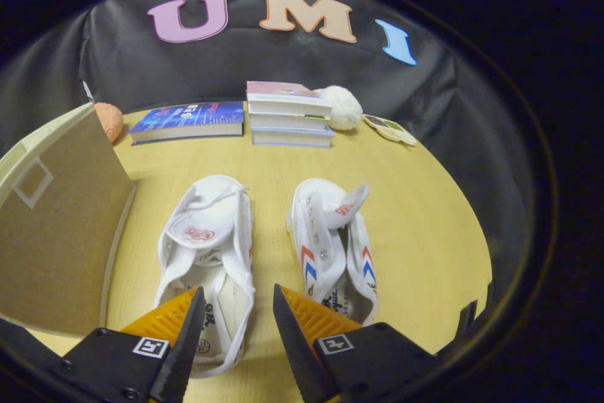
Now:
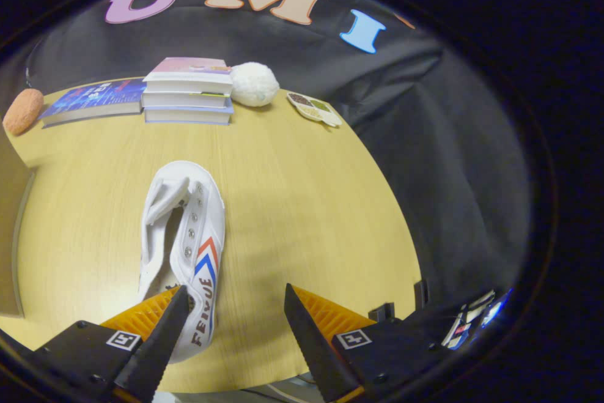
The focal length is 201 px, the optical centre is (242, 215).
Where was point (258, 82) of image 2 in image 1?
[346, 105]
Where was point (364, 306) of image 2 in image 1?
[458, 306]
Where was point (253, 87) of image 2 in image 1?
[343, 110]
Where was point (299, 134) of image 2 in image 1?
[388, 154]
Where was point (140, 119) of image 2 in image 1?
[246, 141]
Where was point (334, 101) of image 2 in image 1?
[400, 120]
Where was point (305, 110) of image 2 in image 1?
[385, 132]
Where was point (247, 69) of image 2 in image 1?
[333, 92]
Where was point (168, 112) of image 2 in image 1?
[275, 135]
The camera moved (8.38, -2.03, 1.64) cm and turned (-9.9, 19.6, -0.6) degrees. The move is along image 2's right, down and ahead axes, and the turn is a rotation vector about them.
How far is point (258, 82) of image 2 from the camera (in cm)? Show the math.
Same point in image 1: (346, 105)
Lens distortion: too large to triangulate
Depth ≈ 32.9 cm
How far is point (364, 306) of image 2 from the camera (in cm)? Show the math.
Same point in image 1: (458, 306)
Lens distortion: too large to triangulate
Depth ≈ 21.6 cm
